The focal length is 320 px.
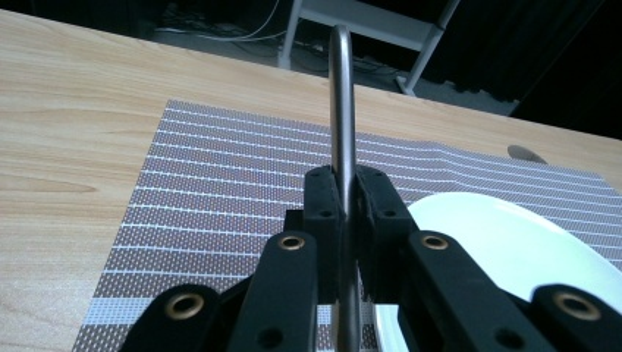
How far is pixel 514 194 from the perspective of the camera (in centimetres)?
28.0

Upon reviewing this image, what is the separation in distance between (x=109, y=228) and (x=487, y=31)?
7.714 ft

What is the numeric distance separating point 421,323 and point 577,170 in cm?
39.4

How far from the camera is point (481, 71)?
2.131 m

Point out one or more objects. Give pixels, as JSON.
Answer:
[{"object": "metal utensil", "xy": [341, 110]}]

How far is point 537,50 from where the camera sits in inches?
80.59

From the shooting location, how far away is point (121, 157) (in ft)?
0.622

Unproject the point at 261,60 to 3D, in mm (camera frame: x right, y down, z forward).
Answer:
(-247, -588, 1622)

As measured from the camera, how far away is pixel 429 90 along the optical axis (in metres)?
2.036

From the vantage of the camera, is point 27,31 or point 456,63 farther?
point 456,63

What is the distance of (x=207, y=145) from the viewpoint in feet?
0.709

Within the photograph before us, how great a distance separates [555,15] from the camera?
190.1 cm

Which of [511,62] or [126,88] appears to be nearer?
[126,88]

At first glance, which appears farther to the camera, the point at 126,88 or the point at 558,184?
the point at 558,184

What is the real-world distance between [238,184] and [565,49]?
4.483ft

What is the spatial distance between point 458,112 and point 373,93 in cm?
10.9

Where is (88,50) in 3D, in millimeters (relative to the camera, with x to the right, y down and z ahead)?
(-177, -100, 252)

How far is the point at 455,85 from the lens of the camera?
86.69 inches
